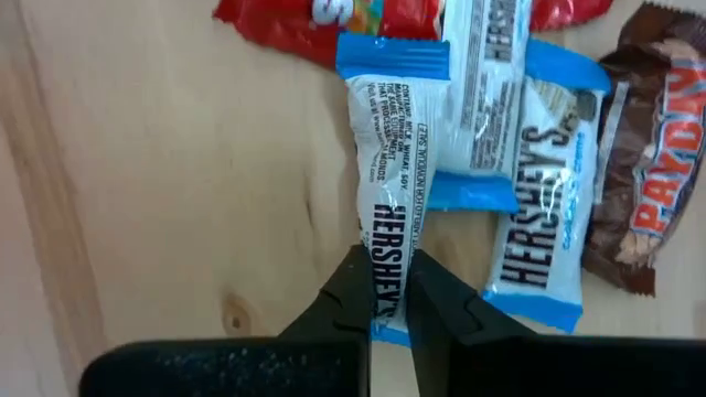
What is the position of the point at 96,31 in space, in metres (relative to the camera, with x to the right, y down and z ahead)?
(-0.071, -0.047, 0.097)

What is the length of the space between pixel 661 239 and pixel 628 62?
5.9cm

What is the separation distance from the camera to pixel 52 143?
96 mm

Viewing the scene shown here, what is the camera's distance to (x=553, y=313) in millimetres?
116

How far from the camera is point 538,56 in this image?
4.44 inches

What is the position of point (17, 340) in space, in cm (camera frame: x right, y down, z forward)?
(-9.2, 3.7, 9.6)

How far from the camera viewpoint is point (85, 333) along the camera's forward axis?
3.90 inches

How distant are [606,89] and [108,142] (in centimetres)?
15.4

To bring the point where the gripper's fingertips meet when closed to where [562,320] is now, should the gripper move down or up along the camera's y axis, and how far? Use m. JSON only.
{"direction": "down", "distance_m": 0.020}

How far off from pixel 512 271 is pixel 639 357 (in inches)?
3.18

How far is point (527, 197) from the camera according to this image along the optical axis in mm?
111

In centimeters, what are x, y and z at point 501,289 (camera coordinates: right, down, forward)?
(4.6, 2.8, 11.4)

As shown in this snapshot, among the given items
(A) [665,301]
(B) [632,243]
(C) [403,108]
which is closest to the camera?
(C) [403,108]

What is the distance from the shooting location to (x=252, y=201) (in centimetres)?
10.7

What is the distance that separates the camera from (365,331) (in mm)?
63

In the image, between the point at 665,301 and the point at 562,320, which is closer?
the point at 562,320

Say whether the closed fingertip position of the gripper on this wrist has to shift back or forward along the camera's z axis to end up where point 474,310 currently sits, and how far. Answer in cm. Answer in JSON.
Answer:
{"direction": "back", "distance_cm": 4.1}

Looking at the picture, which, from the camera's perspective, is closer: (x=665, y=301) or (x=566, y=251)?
(x=566, y=251)

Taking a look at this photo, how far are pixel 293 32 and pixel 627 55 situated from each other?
0.358 ft

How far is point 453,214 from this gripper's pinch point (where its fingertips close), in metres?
0.03

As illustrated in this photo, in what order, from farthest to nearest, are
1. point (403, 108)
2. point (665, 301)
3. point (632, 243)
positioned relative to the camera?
1. point (665, 301)
2. point (632, 243)
3. point (403, 108)

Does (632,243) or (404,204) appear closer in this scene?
(404,204)

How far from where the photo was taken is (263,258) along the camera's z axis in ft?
0.35

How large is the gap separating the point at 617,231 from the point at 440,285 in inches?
2.90

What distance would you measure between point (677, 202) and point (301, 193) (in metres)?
0.12

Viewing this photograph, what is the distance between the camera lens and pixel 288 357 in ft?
0.12

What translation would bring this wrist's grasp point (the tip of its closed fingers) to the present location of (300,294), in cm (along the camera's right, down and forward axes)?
(-2.7, 1.0, 0.1)
